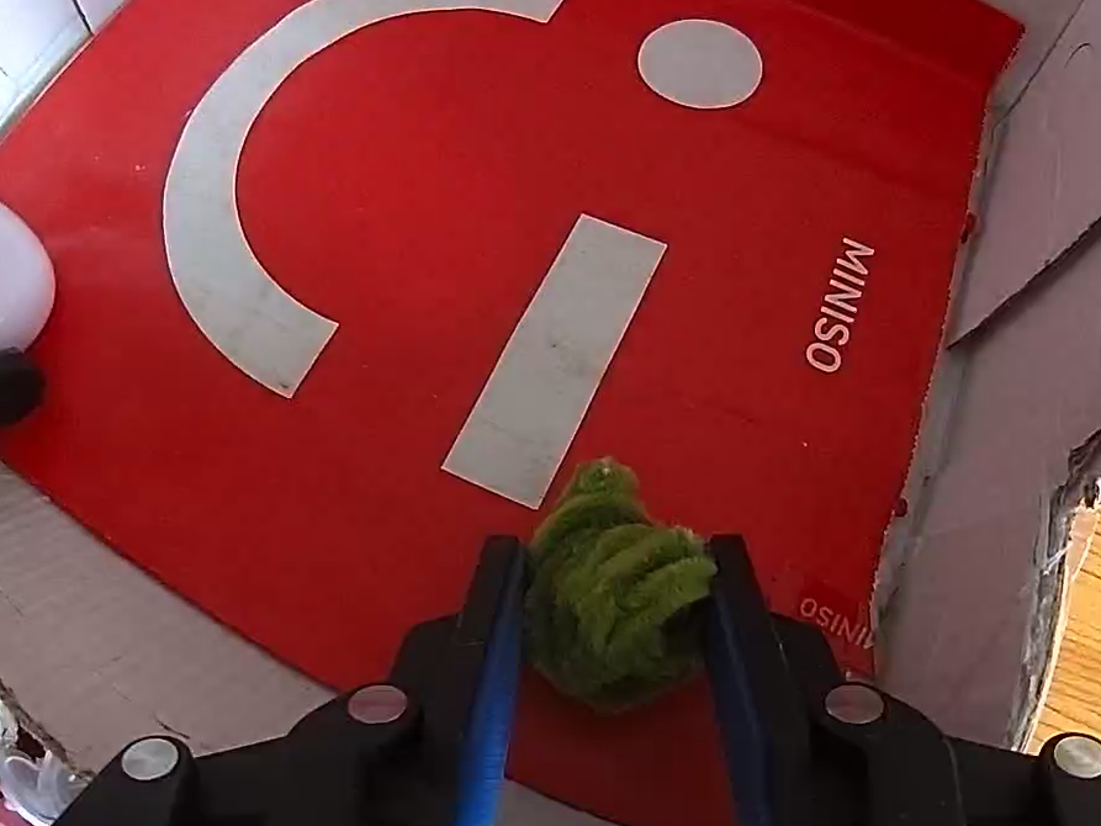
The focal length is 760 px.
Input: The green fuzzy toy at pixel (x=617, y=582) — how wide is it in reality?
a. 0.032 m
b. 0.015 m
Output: a. 0.032 m
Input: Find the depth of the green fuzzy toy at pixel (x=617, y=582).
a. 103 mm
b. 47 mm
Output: a. 103 mm
